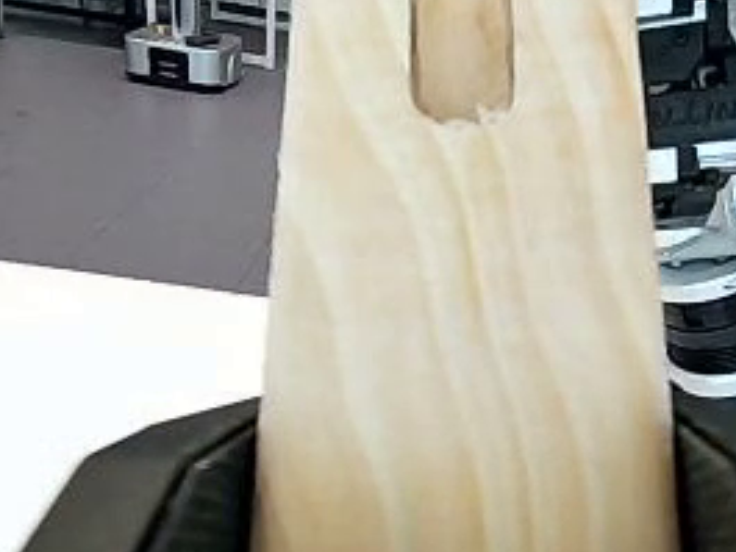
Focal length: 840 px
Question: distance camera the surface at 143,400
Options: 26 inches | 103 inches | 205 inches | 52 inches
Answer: 26 inches

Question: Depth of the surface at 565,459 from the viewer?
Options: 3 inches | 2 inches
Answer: 3 inches

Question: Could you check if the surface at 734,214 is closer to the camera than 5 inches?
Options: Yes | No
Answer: No

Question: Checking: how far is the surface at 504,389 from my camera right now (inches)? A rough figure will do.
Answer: 3 inches.

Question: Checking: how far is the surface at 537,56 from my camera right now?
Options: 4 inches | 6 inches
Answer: 4 inches

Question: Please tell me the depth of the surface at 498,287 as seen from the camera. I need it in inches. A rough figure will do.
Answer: 3 inches.

